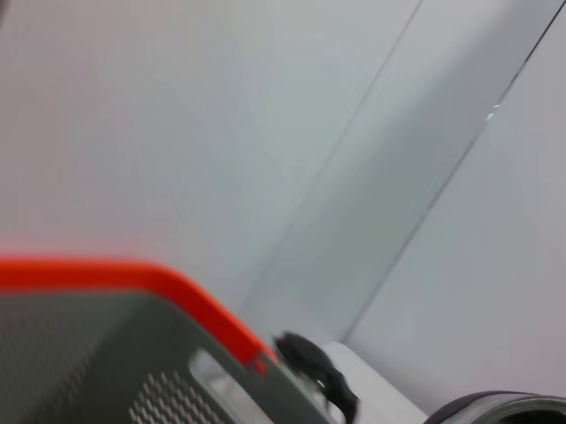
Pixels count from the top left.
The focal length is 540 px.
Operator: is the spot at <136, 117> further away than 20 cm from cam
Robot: Yes
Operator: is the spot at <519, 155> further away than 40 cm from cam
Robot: Yes
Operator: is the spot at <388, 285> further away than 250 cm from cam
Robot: No
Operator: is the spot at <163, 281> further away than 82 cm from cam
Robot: No
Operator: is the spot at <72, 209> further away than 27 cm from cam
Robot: Yes
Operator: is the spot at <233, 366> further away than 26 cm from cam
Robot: Yes
